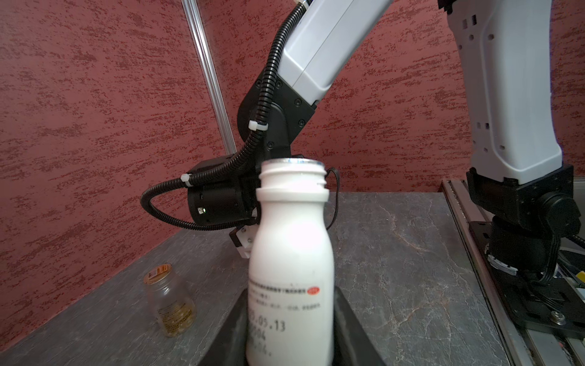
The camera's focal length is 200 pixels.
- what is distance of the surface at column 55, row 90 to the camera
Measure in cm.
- 42.9 centimetres.
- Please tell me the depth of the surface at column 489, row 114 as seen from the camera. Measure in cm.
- 21.8 centimetres.
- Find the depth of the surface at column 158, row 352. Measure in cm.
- 29.7 centimetres.
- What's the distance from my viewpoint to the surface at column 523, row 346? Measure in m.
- 0.220 metres.
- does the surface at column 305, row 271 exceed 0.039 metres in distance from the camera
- Yes.
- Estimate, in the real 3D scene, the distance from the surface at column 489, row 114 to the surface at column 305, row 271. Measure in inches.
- 10.7 inches.
